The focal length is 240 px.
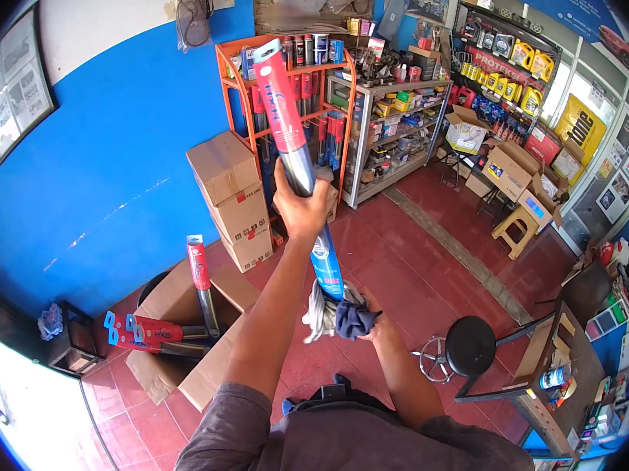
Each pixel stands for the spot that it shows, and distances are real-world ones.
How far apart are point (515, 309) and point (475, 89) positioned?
9.646 feet

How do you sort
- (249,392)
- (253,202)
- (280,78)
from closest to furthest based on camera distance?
1. (249,392)
2. (280,78)
3. (253,202)

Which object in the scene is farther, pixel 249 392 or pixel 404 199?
pixel 404 199

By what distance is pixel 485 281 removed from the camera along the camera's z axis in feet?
5.644

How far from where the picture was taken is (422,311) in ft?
5.044

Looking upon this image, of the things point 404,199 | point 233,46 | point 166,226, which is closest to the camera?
point 233,46

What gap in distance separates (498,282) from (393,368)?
1.972 meters

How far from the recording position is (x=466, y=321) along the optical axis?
40.10 inches

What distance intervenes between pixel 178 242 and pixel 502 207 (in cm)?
328.2

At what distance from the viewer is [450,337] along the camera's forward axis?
99.1cm

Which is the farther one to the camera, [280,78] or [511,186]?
[511,186]

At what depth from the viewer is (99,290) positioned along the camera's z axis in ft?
4.418

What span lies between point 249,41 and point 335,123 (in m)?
0.810

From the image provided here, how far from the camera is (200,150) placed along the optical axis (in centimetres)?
120.2

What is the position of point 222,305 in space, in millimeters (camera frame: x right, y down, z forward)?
(-366, 276, 882)

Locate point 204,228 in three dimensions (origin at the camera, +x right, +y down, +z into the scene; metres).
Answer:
(-0.833, -0.052, 1.696)

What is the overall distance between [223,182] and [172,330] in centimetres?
72.3

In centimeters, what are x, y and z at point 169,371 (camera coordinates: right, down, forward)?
(-57.6, 54.0, 72.1)

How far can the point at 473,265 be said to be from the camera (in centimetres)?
182.3

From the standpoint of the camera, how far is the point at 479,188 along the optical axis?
238.4cm

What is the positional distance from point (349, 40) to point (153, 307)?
2.004 metres

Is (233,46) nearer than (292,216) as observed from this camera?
No

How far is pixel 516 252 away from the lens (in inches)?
71.52
